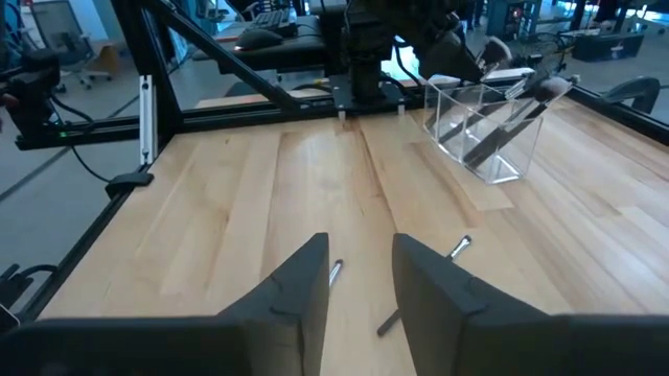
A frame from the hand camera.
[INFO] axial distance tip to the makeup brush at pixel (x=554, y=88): 27cm
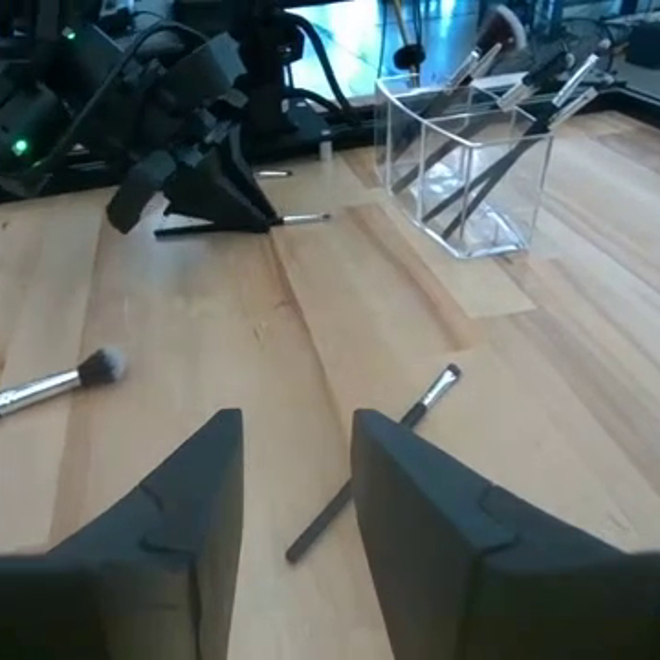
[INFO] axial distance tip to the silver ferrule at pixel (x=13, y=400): 19cm
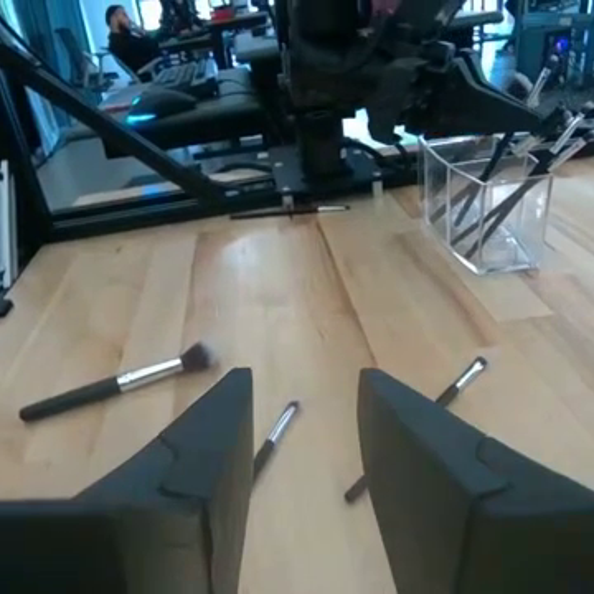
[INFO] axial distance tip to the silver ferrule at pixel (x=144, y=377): 24cm
